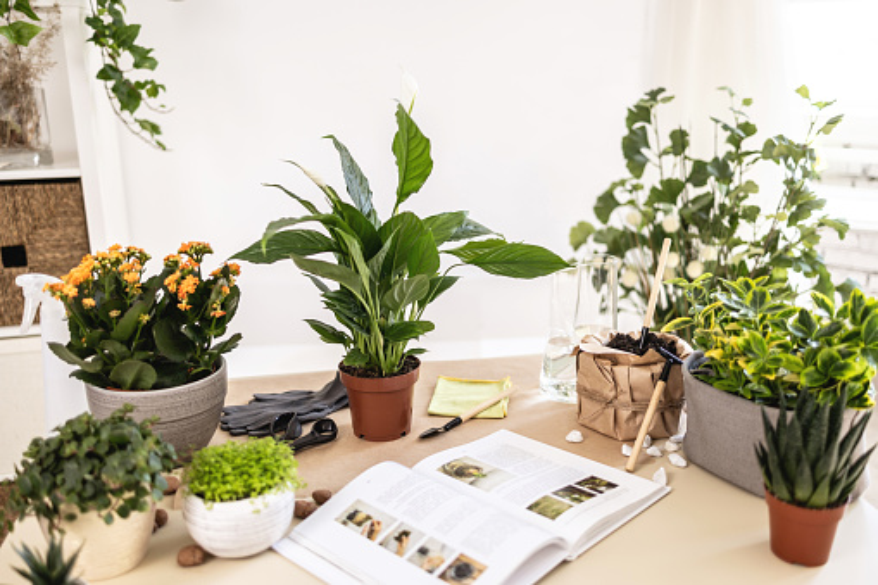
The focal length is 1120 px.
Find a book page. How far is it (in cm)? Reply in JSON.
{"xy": [545, 485], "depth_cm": 126.5}
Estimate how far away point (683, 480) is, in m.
1.302
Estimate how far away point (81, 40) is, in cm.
181.6
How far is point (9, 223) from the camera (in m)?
1.879
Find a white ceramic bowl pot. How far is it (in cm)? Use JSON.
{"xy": [238, 523], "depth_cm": 113.1}
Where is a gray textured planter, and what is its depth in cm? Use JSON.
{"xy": [732, 432], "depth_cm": 126.8}
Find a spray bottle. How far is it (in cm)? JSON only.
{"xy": [52, 364], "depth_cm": 133.4}
